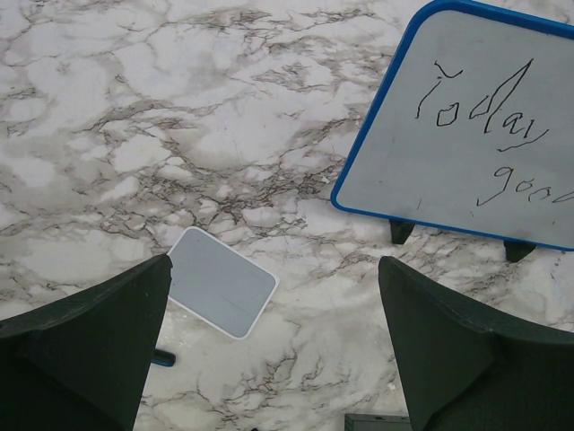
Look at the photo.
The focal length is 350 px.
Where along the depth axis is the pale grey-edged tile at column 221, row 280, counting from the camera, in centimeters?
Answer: 32.7 centimeters
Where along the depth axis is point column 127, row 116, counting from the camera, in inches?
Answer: 15.0 inches
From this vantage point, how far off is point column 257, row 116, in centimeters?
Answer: 40.4 centimeters
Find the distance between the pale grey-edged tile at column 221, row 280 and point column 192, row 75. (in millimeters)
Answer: 243 millimeters
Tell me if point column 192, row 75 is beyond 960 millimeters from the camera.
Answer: No
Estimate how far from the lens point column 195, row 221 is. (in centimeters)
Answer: 36.0 centimeters
